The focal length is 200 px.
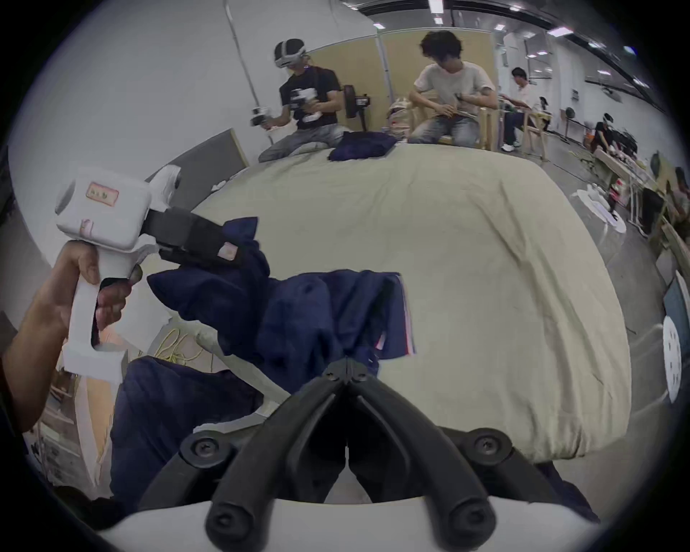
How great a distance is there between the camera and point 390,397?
0.236 ft

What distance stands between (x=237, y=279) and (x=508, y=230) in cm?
52.5

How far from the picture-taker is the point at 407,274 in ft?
1.156

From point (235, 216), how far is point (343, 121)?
1605 millimetres

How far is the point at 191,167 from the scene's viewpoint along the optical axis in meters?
1.013

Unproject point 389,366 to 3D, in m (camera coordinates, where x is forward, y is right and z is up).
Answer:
(0.255, 0.060, -0.121)

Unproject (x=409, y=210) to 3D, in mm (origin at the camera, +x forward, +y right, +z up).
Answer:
(478, 161, 164)

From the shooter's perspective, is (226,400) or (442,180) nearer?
(226,400)

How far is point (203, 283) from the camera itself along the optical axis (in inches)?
6.52

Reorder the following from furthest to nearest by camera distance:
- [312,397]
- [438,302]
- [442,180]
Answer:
[442,180]
[438,302]
[312,397]

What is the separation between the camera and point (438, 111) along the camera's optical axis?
40.16 inches

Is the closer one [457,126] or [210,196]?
[457,126]

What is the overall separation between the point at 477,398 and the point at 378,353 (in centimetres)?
15.0

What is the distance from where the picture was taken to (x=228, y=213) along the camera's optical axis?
79.0 cm

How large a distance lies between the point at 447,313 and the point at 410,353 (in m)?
0.087

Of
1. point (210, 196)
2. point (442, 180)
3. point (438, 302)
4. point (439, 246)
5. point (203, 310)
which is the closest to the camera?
point (203, 310)

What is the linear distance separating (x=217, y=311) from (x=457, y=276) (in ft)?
1.166

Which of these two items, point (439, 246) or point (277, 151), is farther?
point (277, 151)

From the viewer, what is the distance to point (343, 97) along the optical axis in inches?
55.21

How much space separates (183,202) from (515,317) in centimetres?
166.6

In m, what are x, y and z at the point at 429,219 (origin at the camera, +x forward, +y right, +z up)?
(0.442, 0.197, 0.134)

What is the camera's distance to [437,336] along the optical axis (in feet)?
0.876

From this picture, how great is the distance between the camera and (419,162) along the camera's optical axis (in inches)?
27.17
